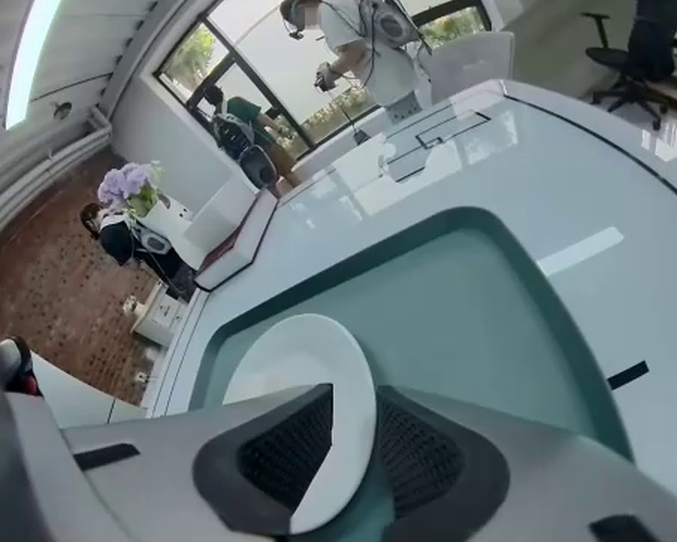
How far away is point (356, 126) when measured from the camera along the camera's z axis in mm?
2341

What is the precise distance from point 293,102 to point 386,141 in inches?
106.78

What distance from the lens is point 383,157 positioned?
0.33m

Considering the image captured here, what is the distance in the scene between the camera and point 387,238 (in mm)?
181

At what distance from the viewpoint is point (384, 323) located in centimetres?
15.5

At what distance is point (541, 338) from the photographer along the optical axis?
87 mm

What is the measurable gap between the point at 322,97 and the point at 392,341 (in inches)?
118.27

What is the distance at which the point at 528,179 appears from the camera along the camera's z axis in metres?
0.15

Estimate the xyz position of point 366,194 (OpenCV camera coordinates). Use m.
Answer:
(0.037, -0.102, 0.291)

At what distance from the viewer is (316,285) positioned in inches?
8.52

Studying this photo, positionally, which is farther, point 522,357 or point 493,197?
point 493,197

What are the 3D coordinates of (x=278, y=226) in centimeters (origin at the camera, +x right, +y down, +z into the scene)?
(-11.4, -8.5, 42.4)

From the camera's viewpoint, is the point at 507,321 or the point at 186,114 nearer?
the point at 507,321

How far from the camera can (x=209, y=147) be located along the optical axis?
2.44 m

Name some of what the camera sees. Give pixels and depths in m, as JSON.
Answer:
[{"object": "tray", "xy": [481, 300], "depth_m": 0.120}]

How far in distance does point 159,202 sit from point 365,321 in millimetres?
554

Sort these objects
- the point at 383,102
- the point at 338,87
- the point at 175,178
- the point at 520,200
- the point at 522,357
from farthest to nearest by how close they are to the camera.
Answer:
the point at 175,178, the point at 338,87, the point at 383,102, the point at 520,200, the point at 522,357

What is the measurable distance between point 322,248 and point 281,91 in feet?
9.61
